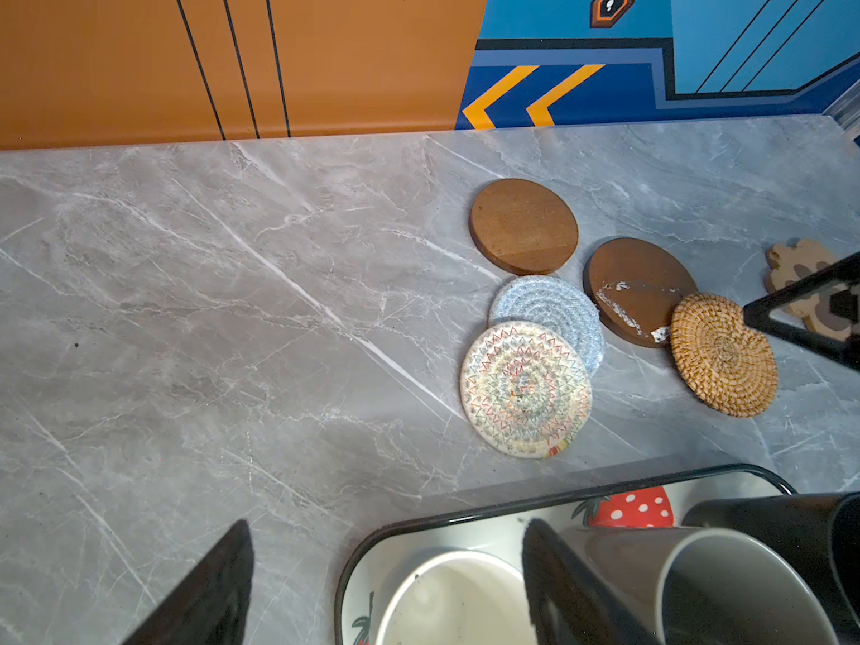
Compute the lateral displacement of the grey woven round located at column 546, row 301 from the center of the fingertips. [inches] Return JSON. Count right as positive. -> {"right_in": 5.9}
Which way is the beige woven round located at column 725, row 359 from the fingertips, left or right, and how far (inches)? Return JSON. Positive means right. -> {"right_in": 12.0}
Along the direction of approach, how far does the grey woven round located at column 546, row 301 lie ahead of the tips (inches)? Return JSON. -> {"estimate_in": 10.2}
Along the approach axis only, how far from the fingertips to the beige woven round located at column 725, row 359 (inches)? Return JSON. -> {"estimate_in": 8.8}
